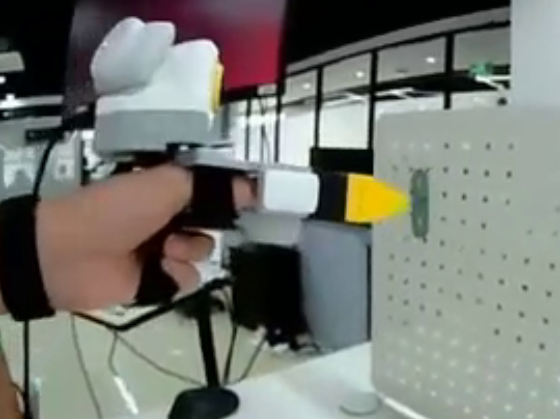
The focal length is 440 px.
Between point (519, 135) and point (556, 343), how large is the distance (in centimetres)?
19.4

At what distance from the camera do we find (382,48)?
14.789 feet

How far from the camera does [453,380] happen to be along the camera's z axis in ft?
1.396

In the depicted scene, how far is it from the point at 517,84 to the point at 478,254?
2599 mm

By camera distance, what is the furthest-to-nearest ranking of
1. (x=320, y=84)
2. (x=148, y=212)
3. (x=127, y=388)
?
(x=320, y=84)
(x=127, y=388)
(x=148, y=212)

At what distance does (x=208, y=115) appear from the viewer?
21.9cm

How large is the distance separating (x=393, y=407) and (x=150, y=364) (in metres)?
2.217

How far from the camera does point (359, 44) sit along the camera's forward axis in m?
4.792

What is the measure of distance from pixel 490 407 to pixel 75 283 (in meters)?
0.402

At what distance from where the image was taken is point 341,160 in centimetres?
304.8

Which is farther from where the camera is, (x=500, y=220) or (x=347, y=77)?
(x=347, y=77)

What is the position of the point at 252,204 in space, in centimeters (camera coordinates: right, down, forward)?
(-1.4, -0.3, 22.1)

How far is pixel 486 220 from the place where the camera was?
38.4cm

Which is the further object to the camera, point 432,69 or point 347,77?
point 347,77

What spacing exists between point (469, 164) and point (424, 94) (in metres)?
4.003

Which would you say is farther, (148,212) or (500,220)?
(500,220)

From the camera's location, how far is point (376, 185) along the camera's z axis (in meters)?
0.243

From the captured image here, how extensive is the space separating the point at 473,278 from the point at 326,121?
5056mm

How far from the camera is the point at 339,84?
5.118 m

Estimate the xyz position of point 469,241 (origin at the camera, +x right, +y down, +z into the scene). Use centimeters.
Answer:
(18.6, 3.0, 40.2)

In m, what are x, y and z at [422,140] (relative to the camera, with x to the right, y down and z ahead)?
(0.150, -0.078, 0.454)

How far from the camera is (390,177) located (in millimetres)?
501

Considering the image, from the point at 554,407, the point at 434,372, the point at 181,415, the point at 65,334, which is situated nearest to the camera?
the point at 554,407
